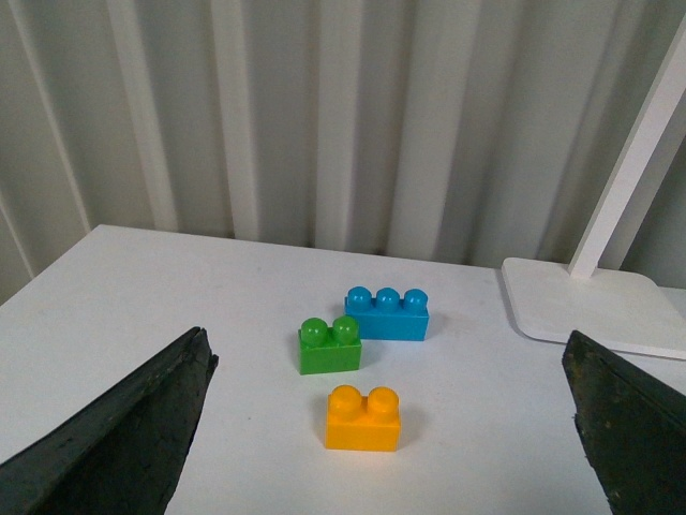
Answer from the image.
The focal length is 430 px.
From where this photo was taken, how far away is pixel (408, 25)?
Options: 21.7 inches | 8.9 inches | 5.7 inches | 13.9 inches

21.7 inches

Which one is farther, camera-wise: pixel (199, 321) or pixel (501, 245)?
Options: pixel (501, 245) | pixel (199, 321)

pixel (501, 245)

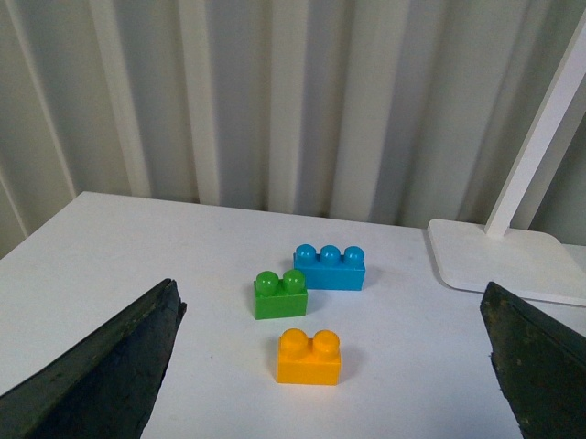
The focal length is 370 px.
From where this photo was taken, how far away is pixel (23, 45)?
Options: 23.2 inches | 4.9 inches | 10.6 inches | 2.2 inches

23.2 inches

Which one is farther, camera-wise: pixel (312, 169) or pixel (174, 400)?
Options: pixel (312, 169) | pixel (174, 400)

pixel (312, 169)

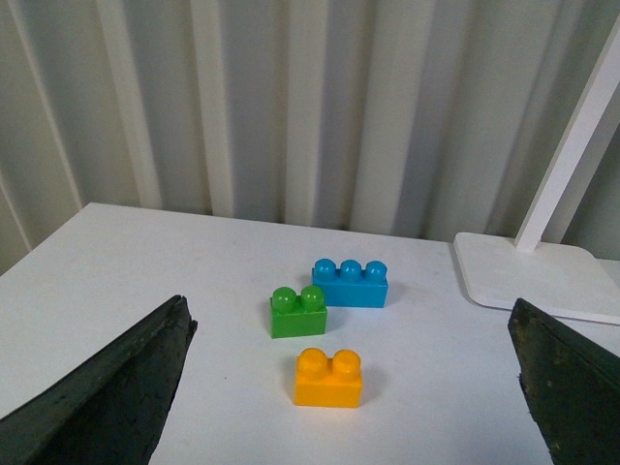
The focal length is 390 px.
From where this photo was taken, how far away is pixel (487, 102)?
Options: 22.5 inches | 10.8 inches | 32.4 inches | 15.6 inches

22.5 inches

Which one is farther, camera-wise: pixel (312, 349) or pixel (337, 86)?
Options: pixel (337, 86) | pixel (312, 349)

pixel (337, 86)

